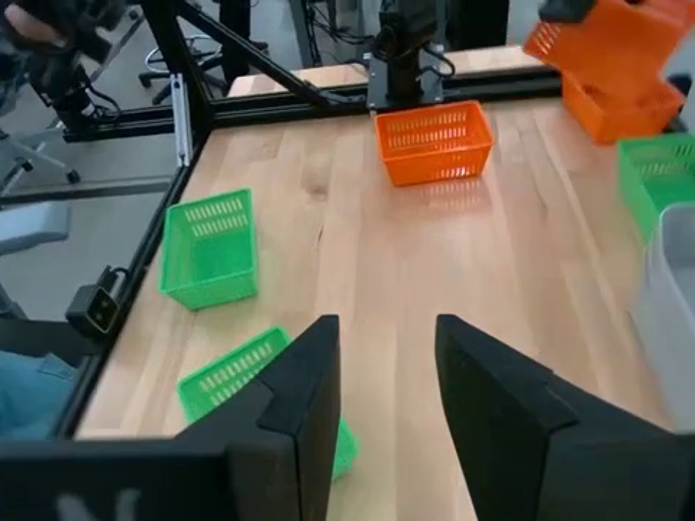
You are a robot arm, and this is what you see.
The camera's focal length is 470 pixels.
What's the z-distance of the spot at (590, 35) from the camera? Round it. about 0.51 m
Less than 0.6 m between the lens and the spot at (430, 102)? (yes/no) no
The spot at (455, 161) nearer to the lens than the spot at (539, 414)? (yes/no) no
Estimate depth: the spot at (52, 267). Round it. about 1.82 m
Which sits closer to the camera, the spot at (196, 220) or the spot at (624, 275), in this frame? the spot at (624, 275)
